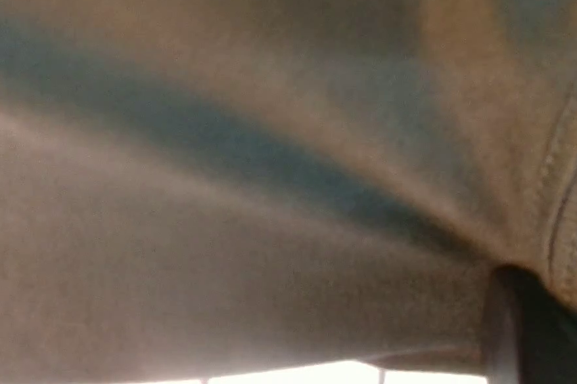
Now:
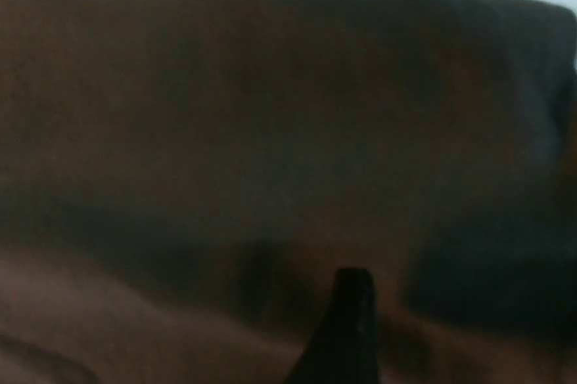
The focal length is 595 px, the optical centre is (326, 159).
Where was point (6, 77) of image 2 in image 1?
out of view
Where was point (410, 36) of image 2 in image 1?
out of view
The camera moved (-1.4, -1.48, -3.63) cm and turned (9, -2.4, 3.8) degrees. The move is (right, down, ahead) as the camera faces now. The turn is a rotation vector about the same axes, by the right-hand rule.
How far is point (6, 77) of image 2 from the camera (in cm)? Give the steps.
In image 1: out of view, so can't triangulate
Depth by eye ≈ 14.3 cm
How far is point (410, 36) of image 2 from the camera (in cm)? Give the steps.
In image 1: out of view, so can't triangulate
Depth by eye ≈ 13.9 cm
